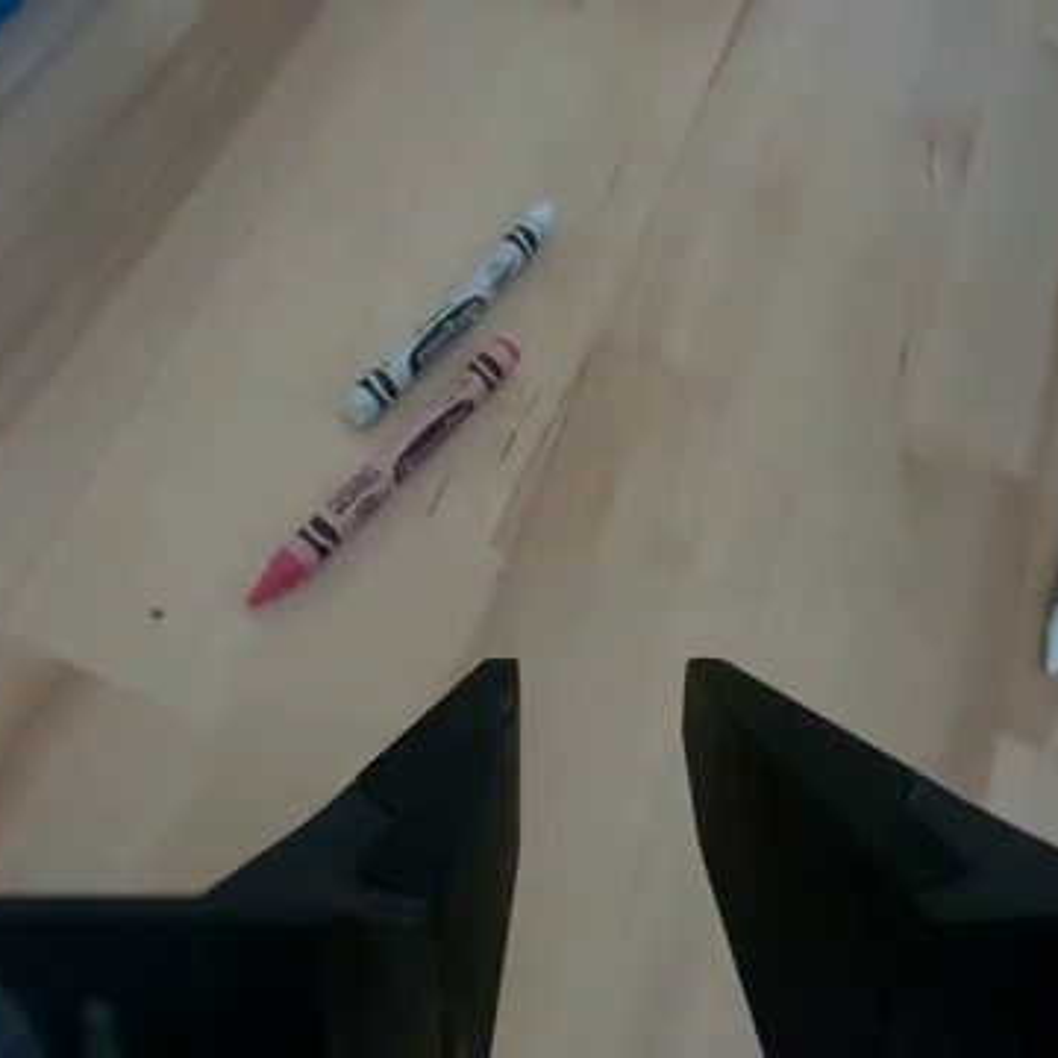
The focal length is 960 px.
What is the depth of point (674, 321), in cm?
26.7
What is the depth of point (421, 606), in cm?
22.3
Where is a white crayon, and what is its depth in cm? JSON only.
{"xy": [392, 377], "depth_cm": 23.3}
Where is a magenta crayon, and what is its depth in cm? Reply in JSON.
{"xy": [360, 498], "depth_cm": 22.3}
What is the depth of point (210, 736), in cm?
20.2
